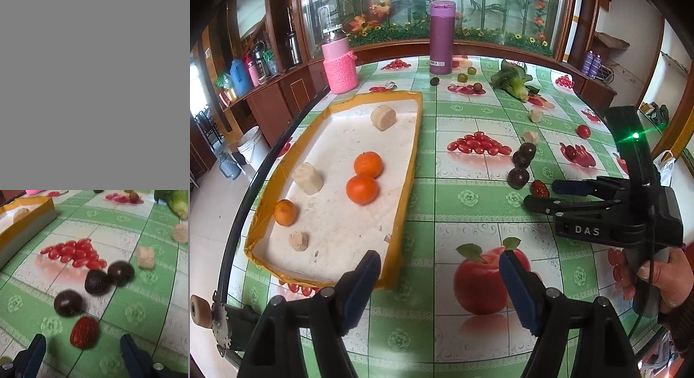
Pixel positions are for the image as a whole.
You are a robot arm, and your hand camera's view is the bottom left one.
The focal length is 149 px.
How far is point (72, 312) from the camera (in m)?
0.132
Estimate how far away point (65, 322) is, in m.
0.140
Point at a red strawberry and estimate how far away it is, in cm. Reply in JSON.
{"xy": [84, 332], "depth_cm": 11.6}
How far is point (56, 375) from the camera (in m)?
0.115
